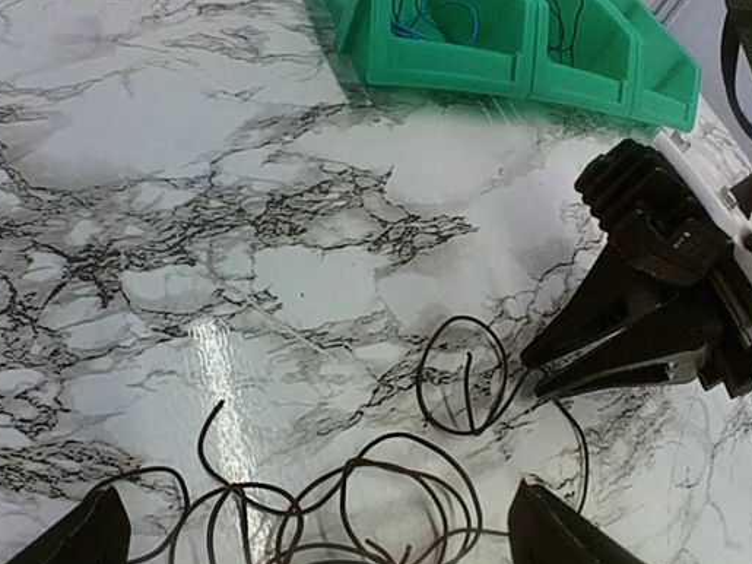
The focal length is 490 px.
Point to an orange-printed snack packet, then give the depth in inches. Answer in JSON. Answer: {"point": null, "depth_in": null}
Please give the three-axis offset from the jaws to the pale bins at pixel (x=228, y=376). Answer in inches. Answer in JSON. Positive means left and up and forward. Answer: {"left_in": null, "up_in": null, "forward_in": null}
Locate any bins and estimate the distance from the camera (inches). Answer in JSON. Answer: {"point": [481, 51], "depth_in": 11.0}
